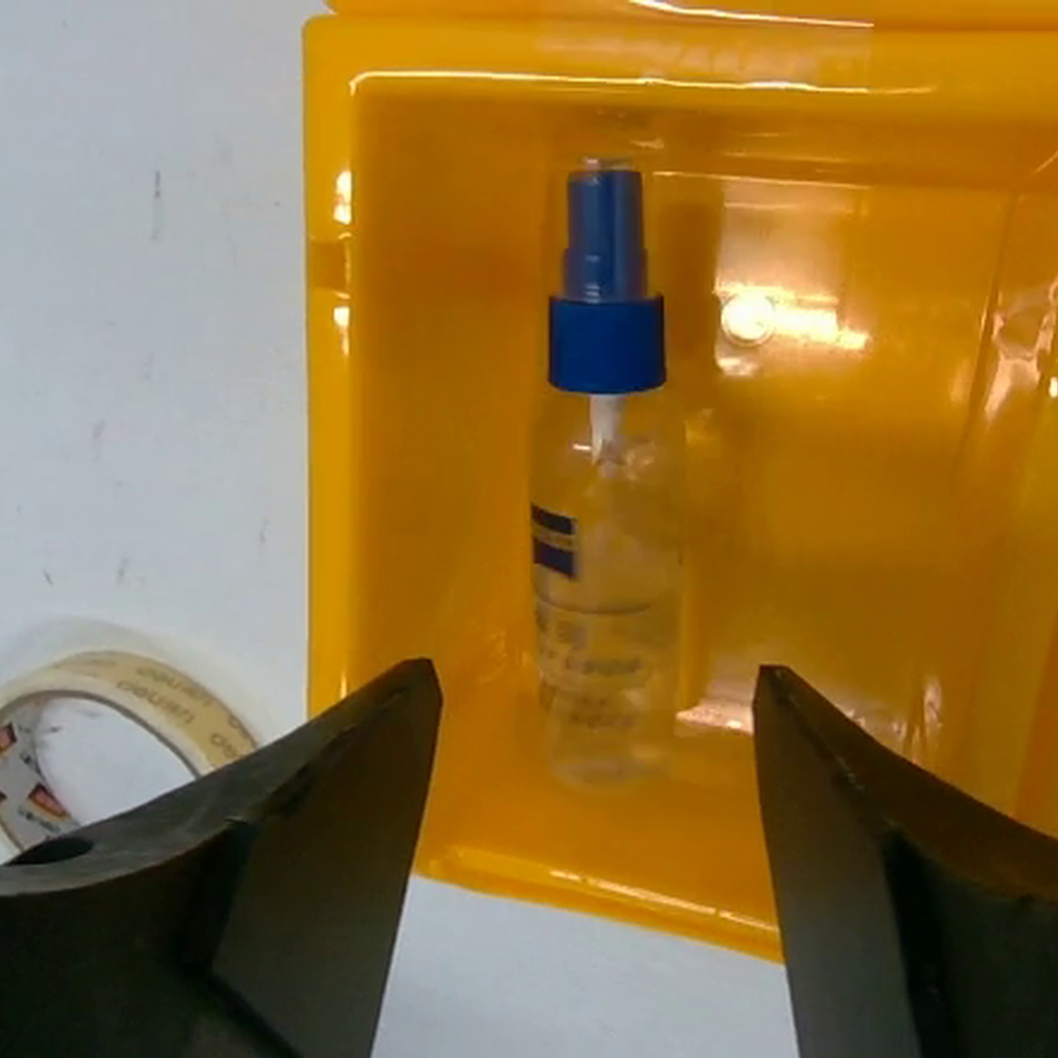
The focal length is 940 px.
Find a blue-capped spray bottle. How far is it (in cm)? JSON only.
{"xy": [610, 435], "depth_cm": 17.6}
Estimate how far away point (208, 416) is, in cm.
24.8
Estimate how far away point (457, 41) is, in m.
0.131
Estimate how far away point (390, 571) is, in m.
0.165
